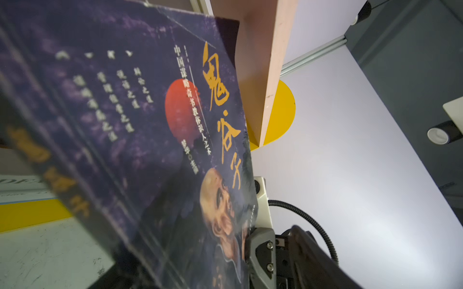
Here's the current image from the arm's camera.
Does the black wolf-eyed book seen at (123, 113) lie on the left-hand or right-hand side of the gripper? left
